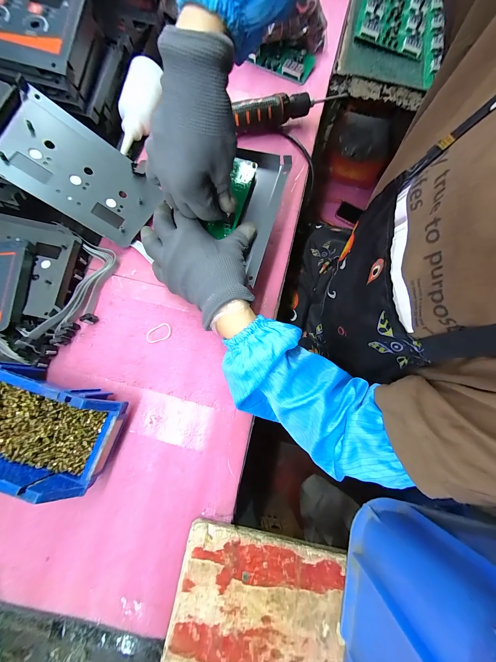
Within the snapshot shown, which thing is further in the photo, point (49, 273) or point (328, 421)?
point (49, 273)

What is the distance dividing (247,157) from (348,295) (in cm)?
23.6

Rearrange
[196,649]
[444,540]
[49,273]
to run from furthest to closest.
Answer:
[49,273] → [196,649] → [444,540]

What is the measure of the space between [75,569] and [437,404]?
40.4 centimetres

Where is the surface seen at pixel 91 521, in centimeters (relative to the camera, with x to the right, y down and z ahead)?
(-18.2, 22.1, 27.1)

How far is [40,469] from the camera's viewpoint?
0.248m

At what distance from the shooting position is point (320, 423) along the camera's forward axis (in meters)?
0.228

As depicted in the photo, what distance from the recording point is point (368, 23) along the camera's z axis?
0.495 m

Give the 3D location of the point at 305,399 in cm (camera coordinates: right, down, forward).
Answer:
(5.6, 6.8, 23.1)

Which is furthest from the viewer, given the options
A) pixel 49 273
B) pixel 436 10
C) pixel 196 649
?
pixel 436 10

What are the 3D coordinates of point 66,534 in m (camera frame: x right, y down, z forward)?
(-0.208, 0.233, 0.267)

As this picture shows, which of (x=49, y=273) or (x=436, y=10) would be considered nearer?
(x=49, y=273)

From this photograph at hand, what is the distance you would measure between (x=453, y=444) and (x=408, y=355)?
7.8 centimetres

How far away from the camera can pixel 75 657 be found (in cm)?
24.9

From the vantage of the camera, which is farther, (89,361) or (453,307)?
(89,361)

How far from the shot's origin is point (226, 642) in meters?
0.245

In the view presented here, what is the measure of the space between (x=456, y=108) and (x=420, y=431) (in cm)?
26.3

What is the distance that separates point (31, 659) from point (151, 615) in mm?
129

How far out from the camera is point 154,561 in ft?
0.874

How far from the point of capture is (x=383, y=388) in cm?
23.1

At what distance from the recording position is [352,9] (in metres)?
0.491

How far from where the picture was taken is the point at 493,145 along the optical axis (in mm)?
147

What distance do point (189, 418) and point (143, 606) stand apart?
198 millimetres
